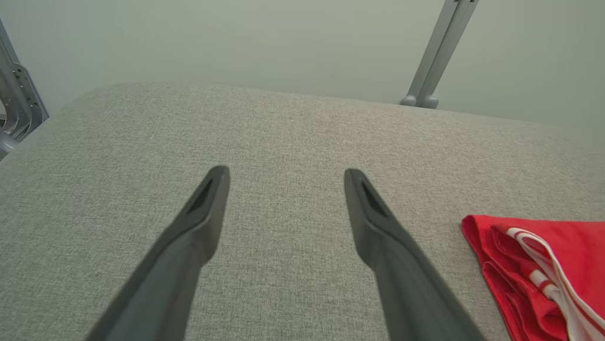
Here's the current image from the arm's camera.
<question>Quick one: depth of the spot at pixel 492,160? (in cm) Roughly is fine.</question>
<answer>Approximately 34 centimeters.</answer>
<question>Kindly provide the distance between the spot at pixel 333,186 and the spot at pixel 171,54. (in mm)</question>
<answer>My estimate is 527 millimeters.</answer>
